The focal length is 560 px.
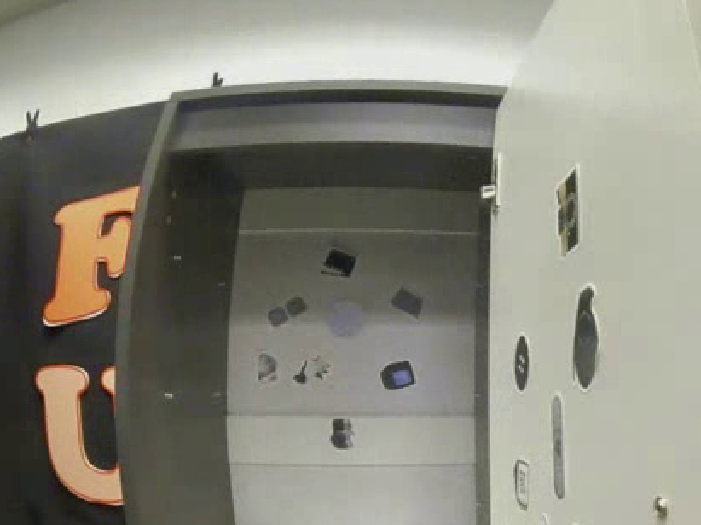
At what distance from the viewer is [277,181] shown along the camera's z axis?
770mm

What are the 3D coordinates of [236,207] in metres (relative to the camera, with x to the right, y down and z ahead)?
(-0.168, -0.096, 0.802)

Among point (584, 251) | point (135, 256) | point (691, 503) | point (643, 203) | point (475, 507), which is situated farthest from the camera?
point (475, 507)

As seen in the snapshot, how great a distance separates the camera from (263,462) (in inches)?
27.83

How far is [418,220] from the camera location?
0.812m

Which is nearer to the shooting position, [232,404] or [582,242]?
[582,242]

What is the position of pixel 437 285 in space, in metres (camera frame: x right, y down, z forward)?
(0.121, 0.037, 0.777)

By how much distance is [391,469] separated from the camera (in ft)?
2.265

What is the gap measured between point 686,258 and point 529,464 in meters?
0.208

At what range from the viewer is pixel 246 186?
80.2cm

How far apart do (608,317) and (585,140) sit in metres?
0.102

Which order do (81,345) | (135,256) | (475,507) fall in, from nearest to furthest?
(135,256) → (475,507) → (81,345)

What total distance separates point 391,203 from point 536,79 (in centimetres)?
47.6

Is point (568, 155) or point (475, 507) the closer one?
point (568, 155)

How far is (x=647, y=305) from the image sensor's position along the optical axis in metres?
0.160

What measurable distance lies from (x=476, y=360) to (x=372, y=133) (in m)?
0.366

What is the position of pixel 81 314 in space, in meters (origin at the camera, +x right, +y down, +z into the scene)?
(-0.540, 0.073, 1.014)

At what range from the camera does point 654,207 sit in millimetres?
162

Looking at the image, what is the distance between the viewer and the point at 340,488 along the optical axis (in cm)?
68.8

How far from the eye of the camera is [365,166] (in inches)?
26.13

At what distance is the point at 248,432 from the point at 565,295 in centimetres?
58.2

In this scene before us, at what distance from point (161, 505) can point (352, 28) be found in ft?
4.267

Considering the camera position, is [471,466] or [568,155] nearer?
[568,155]
